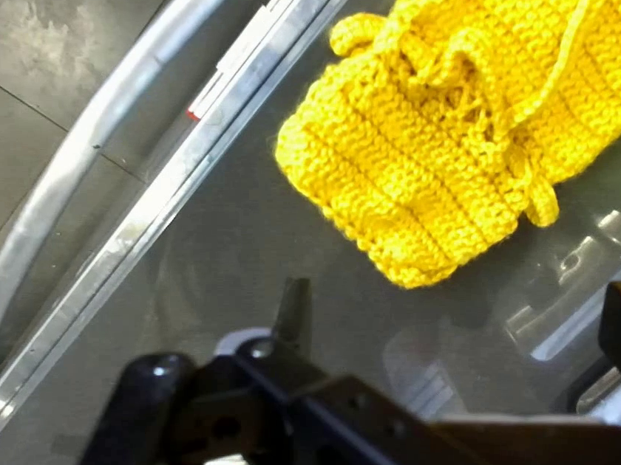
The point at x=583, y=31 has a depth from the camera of 27.5 cm.
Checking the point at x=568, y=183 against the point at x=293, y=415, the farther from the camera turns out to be the point at x=568, y=183.
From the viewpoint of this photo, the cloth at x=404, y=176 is 30.3 cm away.
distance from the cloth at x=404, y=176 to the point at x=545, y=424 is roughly 22.0 cm
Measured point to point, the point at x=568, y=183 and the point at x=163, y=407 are 32.0 cm apart.
